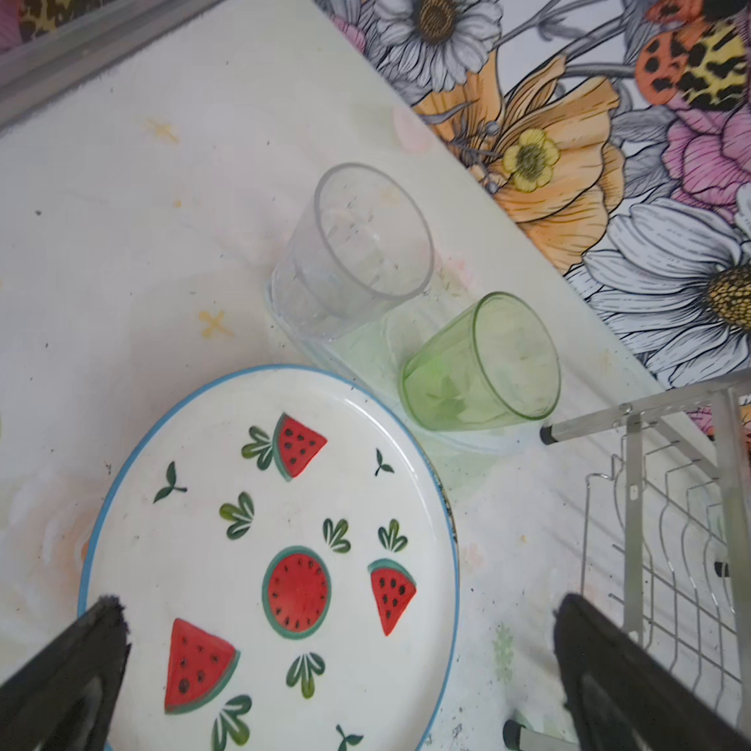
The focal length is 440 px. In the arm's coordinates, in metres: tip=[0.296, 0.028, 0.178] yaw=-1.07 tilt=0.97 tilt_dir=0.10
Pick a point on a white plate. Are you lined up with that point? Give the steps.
White plate: at (183, 563)
Going straight down, the gripper lands at: (182, 595)
Error right in the picture ≈ -0.001 m
Error up in the picture ≈ 0.014 m
Picture right, in the arm's axes = (cos(yaw), sin(yaw)) = (cos(-1.07), sin(-1.07)) = (0.480, -0.877)
Picture up, in the arm's axes = (-sin(yaw), cos(yaw)) = (0.877, 0.480)
Move = error right × picture right + error up × picture up = -0.001 × (0.480, -0.877) + 0.014 × (0.877, 0.480) = (0.012, 0.008) m
Target = tip + move = (0.296, 0.028) + (0.012, 0.008) = (0.308, 0.036) m
Distance to move = √(0.012² + 0.008²) = 0.014 m
Lined up (within 0.02 m)? 0.014 < 0.02, so yes
